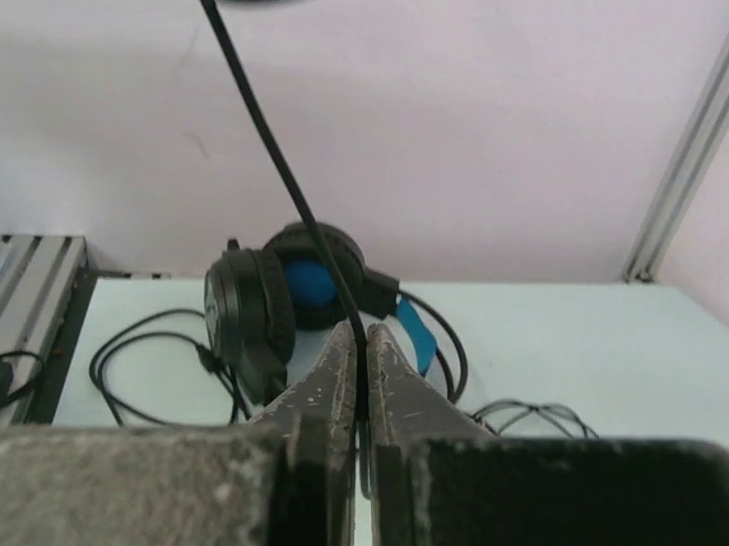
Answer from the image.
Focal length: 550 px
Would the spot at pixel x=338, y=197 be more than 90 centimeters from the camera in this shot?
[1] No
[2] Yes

1

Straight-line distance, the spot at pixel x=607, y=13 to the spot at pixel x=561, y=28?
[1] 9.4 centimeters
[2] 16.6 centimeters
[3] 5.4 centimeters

3

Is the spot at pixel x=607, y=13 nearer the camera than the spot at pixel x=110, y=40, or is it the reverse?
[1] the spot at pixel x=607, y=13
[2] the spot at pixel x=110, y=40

2

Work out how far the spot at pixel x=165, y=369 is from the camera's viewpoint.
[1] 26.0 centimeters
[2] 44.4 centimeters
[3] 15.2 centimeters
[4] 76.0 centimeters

2

